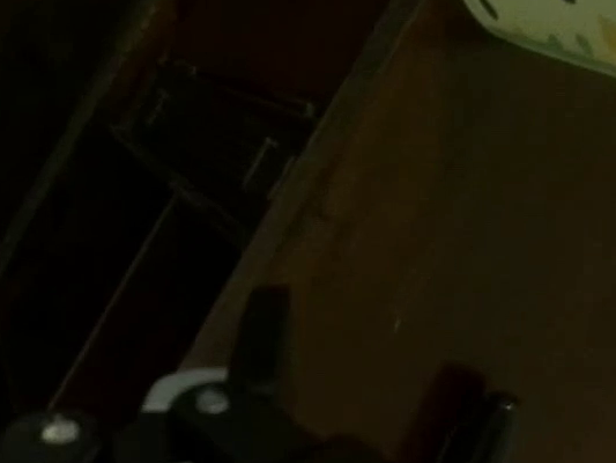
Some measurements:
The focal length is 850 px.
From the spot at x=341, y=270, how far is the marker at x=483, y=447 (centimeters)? 7.3 cm.
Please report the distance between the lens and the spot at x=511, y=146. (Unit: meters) 0.247 m.
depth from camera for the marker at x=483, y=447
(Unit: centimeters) 25.5 cm.
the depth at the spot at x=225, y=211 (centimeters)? 28.1 cm.
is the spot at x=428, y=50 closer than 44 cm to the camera Yes.
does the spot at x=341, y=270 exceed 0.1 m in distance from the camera Yes.
